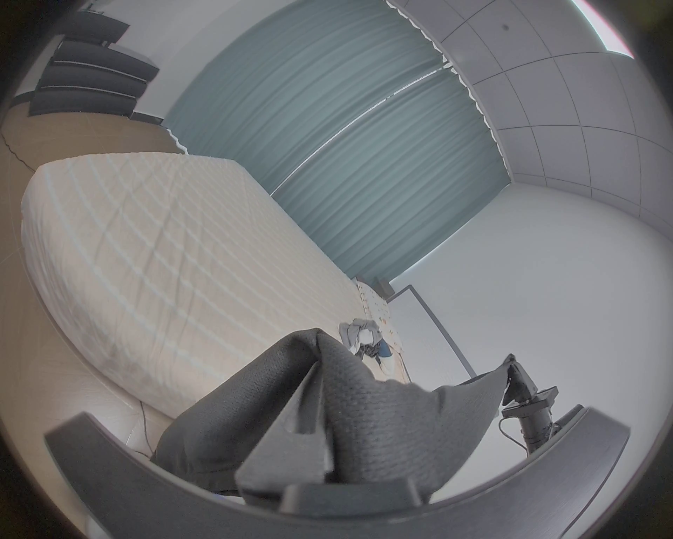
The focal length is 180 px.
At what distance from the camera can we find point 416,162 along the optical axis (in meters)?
1.665

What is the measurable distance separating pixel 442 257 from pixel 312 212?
1.544m

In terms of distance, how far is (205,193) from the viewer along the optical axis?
651 millimetres

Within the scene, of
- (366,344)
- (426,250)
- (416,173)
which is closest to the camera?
(366,344)

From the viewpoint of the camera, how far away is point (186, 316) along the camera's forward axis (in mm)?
327

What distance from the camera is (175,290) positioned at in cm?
33.5

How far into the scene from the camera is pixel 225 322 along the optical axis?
409mm

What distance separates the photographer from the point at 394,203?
6.081 ft

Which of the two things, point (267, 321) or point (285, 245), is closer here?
point (267, 321)

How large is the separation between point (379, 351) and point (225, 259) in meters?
0.944

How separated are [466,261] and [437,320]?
72.5 centimetres

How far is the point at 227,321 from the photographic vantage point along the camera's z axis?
416 mm

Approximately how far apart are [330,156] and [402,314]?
1716 mm

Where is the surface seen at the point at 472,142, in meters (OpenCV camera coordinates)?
(1.596, -1.479, 1.542)

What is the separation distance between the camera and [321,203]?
181.5 cm

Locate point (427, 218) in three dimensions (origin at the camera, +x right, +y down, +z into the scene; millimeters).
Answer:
(1066, -597, 1945)

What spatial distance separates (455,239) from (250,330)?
2289 mm

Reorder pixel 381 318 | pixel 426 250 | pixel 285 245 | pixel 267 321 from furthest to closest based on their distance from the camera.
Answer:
pixel 426 250 → pixel 381 318 → pixel 285 245 → pixel 267 321

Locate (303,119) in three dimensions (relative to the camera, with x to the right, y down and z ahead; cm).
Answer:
(-31.7, -144.1, 142.5)

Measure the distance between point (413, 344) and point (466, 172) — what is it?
2012 mm

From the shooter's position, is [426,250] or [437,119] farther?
[426,250]

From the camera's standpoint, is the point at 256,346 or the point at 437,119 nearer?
the point at 256,346

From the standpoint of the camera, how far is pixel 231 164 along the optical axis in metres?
1.135
